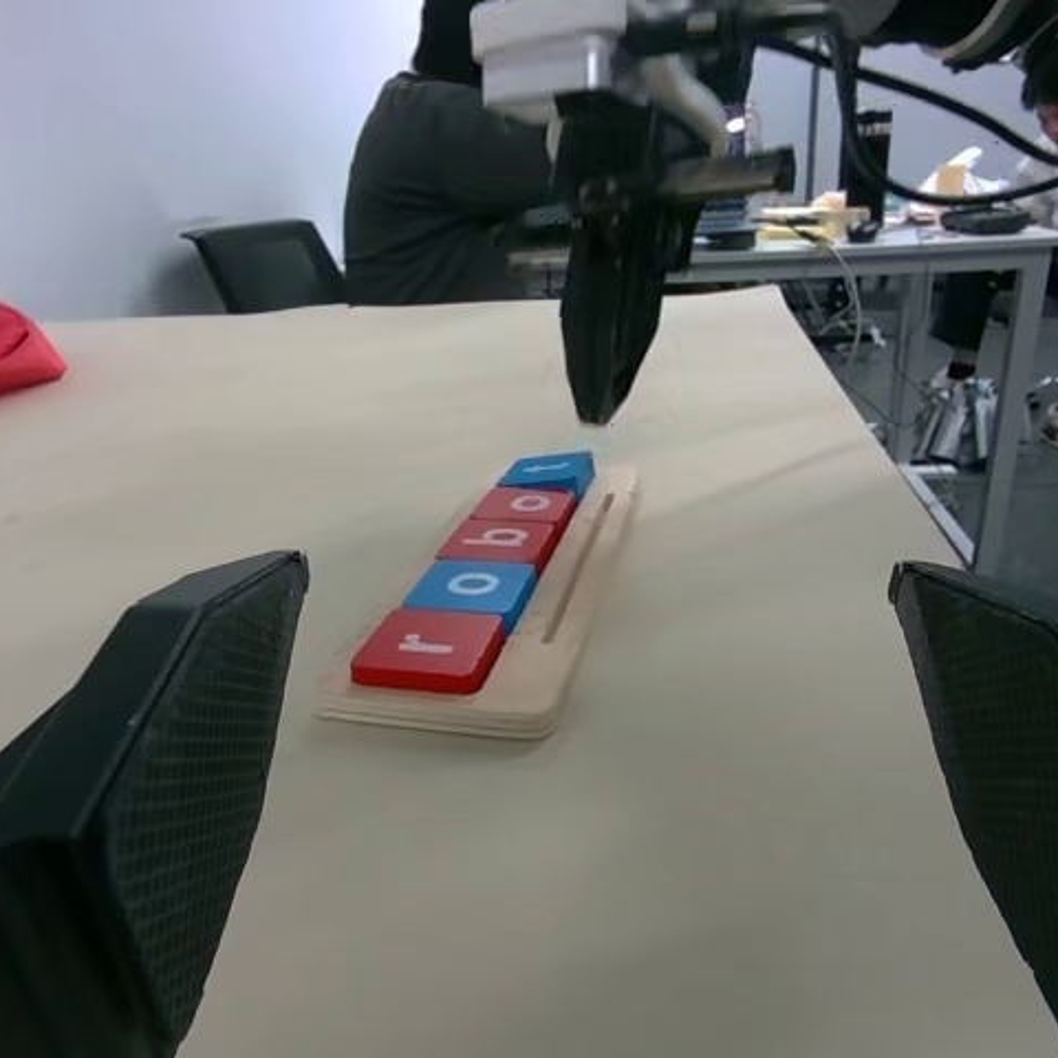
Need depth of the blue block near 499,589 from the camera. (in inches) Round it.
9
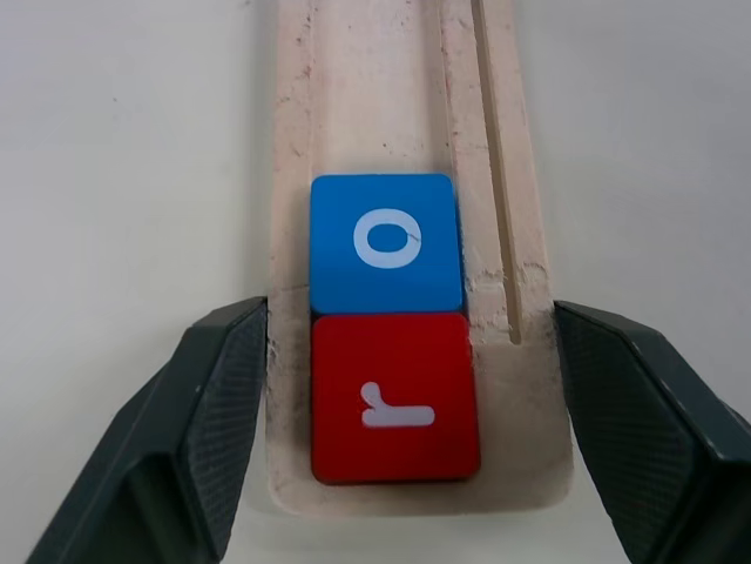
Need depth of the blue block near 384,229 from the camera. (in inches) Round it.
4
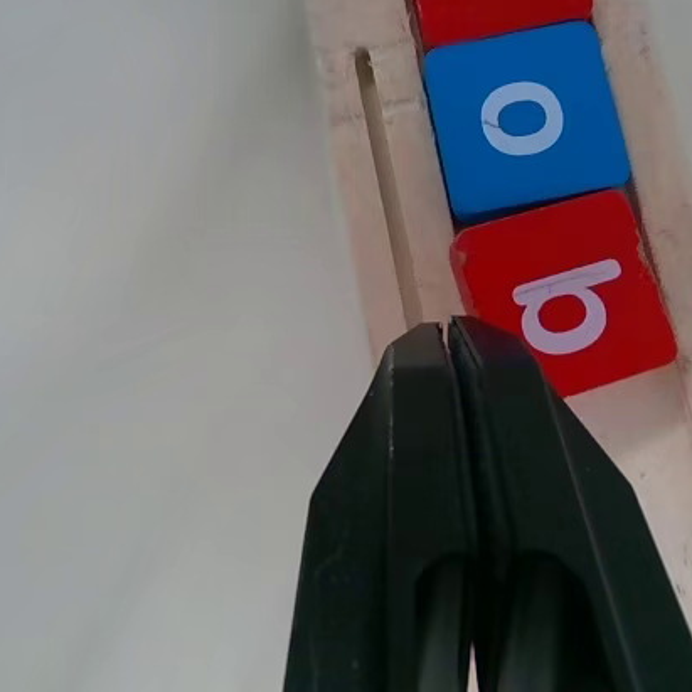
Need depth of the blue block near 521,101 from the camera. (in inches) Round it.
4
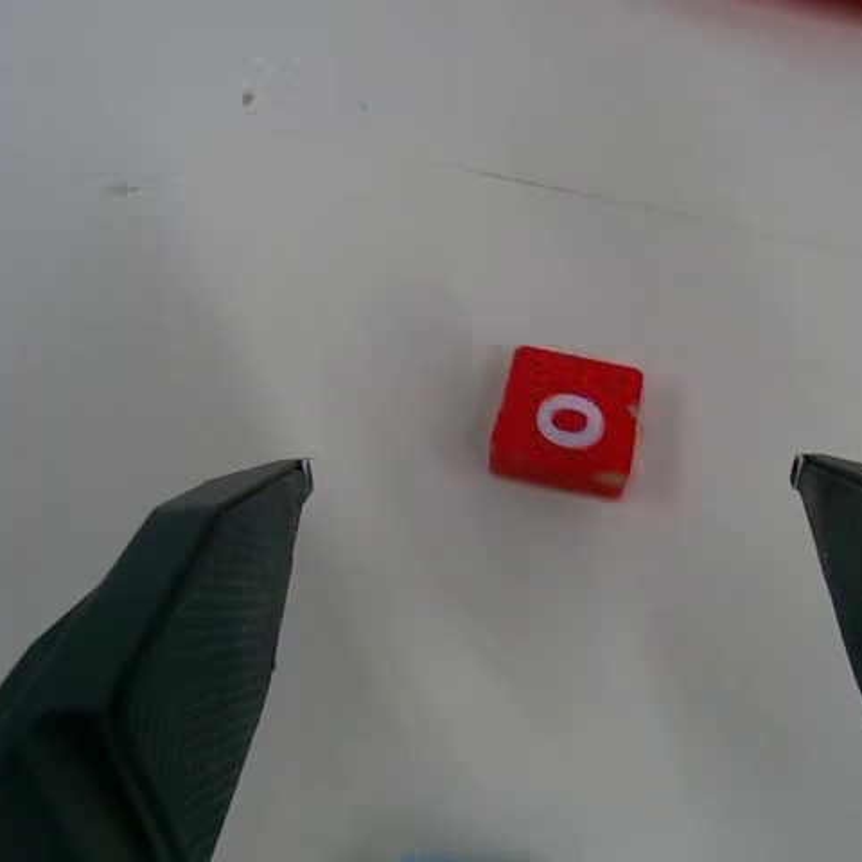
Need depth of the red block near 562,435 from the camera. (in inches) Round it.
7
